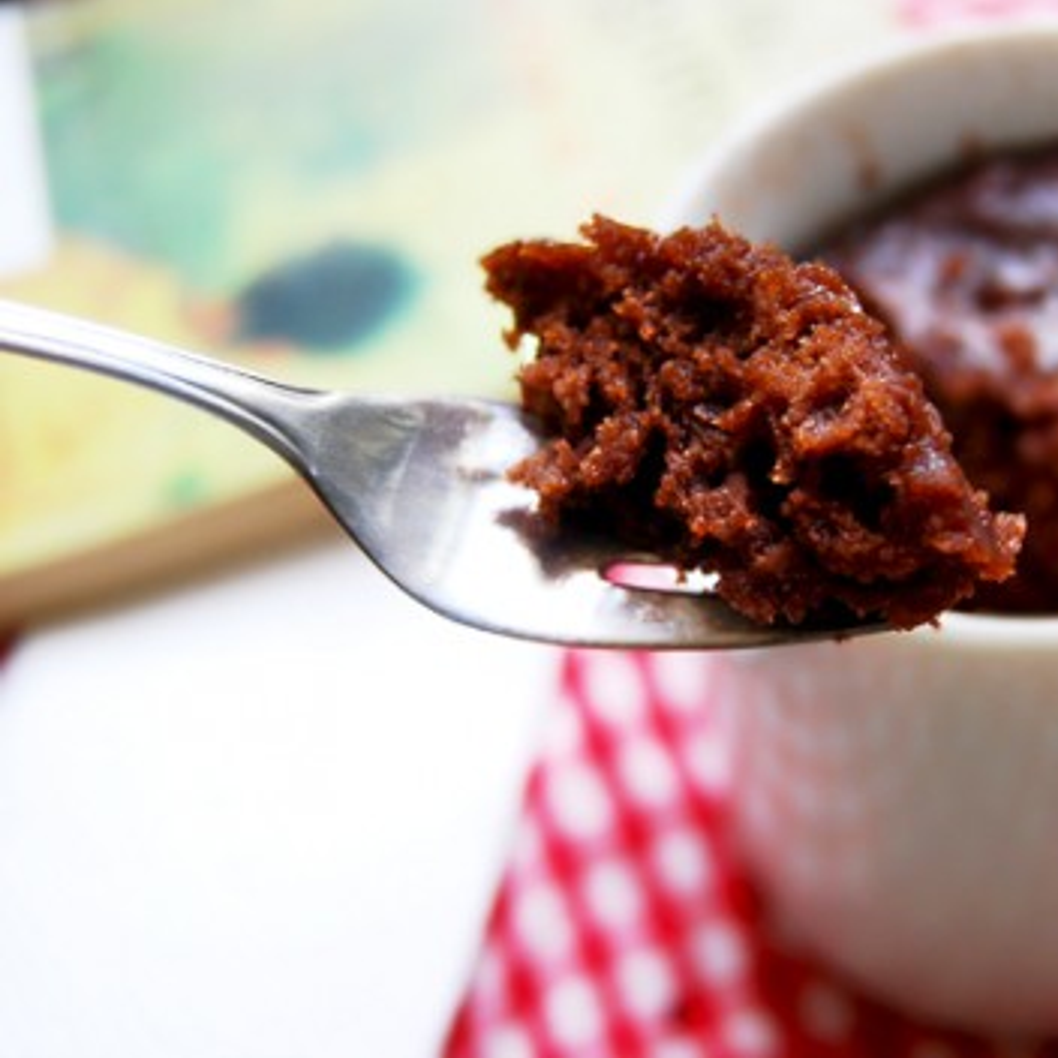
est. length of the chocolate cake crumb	2.2 inches.
